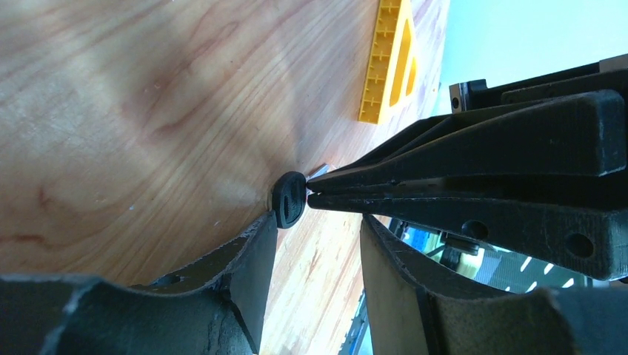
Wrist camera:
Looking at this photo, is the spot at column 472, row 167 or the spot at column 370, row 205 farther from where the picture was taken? spot at column 370, row 205
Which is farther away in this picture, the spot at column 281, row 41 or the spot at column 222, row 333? spot at column 281, row 41
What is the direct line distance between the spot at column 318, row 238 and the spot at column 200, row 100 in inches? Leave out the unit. 5.6
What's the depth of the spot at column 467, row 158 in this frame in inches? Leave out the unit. 4.7
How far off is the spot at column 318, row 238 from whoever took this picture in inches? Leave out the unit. 8.6
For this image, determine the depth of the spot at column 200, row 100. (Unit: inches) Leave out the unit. 3.8
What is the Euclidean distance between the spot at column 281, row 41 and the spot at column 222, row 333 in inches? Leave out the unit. 4.2
